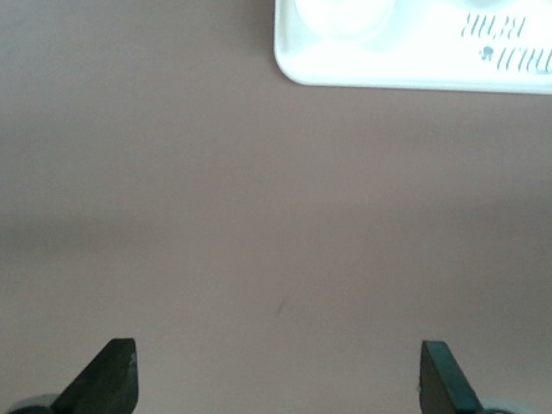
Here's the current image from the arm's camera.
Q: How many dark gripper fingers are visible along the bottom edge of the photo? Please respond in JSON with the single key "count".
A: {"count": 2}
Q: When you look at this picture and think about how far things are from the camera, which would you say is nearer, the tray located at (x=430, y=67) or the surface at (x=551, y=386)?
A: the tray located at (x=430, y=67)
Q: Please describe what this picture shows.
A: The picture shows a plain greyish-brown surface with part of a white, tray-like object bearing dark markings at the upper right and two dark gripper fingers at the bottom.
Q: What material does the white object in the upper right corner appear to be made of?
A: Most likely smooth, glossy plastic.
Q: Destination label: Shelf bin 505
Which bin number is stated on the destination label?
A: The destination label states bin number 505.
